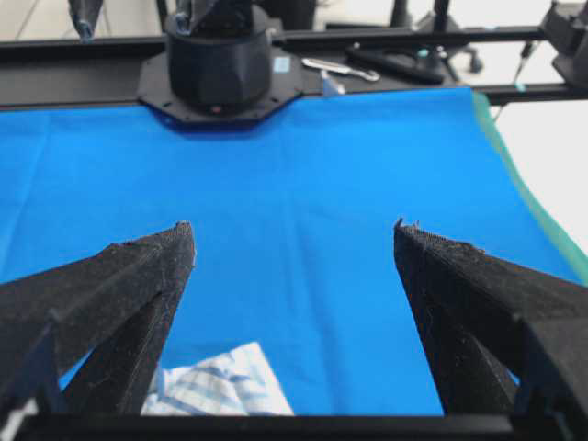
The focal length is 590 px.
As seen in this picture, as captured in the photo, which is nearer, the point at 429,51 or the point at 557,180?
the point at 557,180

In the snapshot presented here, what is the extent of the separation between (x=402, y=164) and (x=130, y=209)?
0.963 feet

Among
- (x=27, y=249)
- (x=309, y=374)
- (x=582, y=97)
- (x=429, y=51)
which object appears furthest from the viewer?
(x=429, y=51)

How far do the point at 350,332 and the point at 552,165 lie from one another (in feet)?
1.092

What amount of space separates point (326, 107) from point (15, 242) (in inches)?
15.04

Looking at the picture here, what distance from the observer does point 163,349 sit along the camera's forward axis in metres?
0.457

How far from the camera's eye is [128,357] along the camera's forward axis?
5.19 inches

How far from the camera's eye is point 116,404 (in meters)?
0.123

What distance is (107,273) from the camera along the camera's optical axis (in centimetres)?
11.7

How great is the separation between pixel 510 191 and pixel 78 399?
0.558 metres

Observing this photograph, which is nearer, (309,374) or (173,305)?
(173,305)

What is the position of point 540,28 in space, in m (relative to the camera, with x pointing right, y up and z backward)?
(0.401, 0.293, -0.908)

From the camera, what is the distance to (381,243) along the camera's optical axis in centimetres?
54.9

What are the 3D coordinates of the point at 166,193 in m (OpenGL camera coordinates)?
(-0.120, 0.024, -0.600)

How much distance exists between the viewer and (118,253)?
13.3cm

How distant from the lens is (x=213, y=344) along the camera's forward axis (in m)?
0.462

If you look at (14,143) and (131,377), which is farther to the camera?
(14,143)

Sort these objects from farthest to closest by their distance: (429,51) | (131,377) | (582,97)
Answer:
1. (429,51)
2. (582,97)
3. (131,377)

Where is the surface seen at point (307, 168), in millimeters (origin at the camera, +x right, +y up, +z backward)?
(26, 52, -634)

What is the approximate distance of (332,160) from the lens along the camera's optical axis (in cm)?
64.6

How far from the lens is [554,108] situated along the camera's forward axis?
29.04 inches

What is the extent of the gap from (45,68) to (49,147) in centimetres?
21.4

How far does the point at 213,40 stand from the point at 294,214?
0.743 ft
